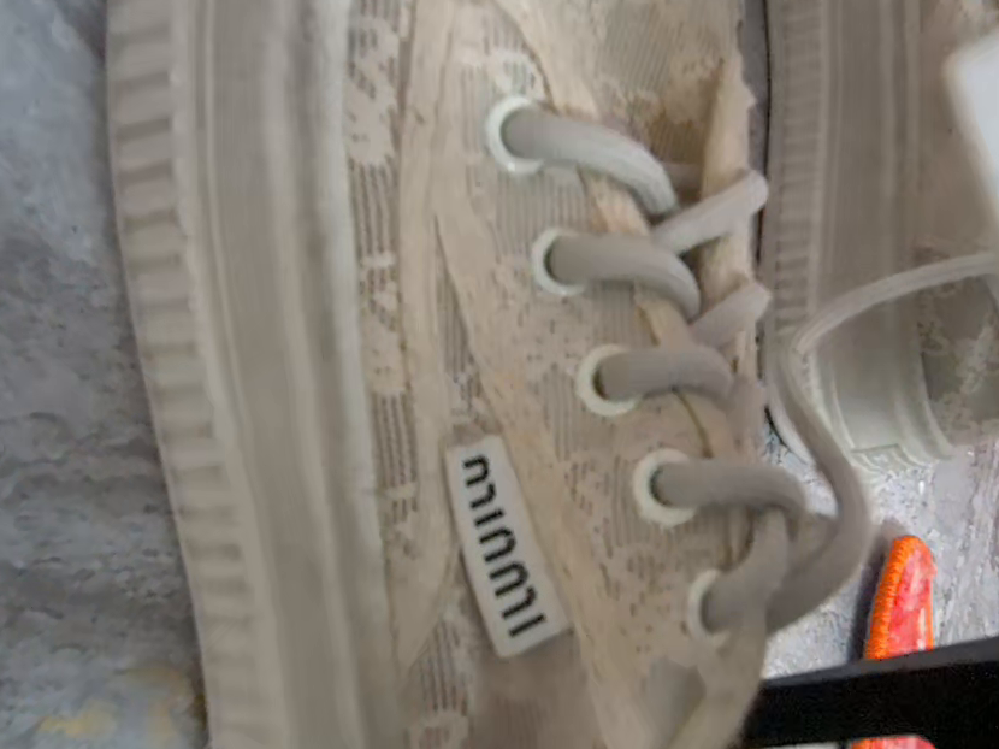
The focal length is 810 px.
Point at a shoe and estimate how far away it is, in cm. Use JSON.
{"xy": [442, 193], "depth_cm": 10.0}
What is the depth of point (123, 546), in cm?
11.4
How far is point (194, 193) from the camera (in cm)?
9.7
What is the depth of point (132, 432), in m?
0.114
